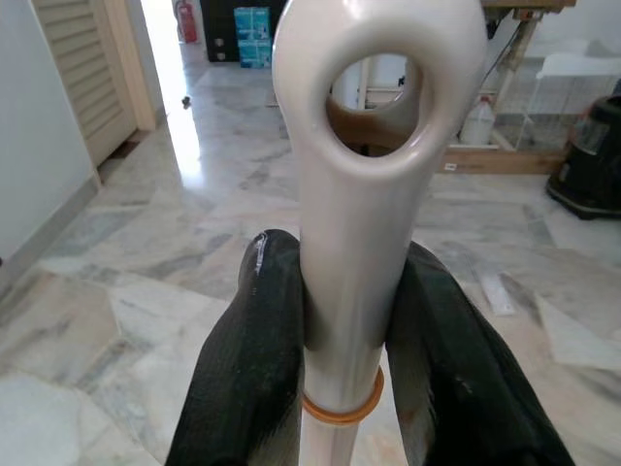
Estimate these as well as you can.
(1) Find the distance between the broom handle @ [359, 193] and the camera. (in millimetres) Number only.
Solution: 62
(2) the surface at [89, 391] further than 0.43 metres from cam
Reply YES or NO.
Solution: YES
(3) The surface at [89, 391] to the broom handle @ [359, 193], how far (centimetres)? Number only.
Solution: 104
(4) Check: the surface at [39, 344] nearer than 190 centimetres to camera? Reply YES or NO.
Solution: YES
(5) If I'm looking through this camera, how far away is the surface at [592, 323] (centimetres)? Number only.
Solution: 105
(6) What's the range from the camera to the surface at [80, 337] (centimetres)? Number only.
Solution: 100
